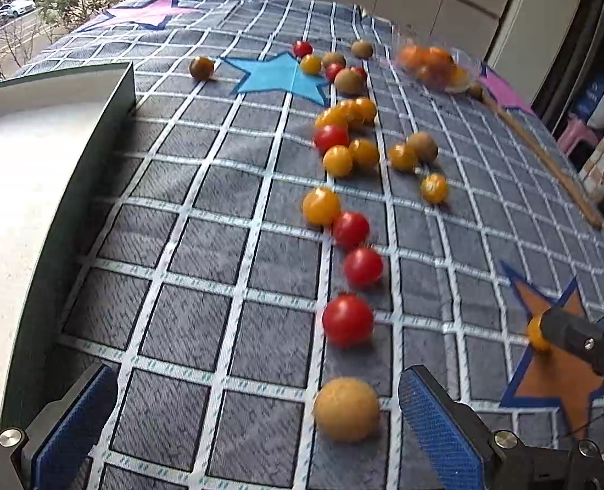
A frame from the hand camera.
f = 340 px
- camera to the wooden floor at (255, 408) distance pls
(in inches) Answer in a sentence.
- I can't spot any wooden floor.
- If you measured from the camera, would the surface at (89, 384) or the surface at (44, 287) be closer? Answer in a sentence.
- Pretty sure it's the surface at (89, 384).
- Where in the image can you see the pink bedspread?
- I don't see a pink bedspread.
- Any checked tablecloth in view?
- Yes
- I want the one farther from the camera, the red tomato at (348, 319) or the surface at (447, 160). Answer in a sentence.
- The surface at (447, 160) is further.
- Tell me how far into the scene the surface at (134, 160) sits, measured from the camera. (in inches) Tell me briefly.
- About 7.6 inches.
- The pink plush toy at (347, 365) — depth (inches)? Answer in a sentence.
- I can't find the pink plush toy in this picture.
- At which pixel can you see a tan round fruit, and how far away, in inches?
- (346, 409), 4.4 inches
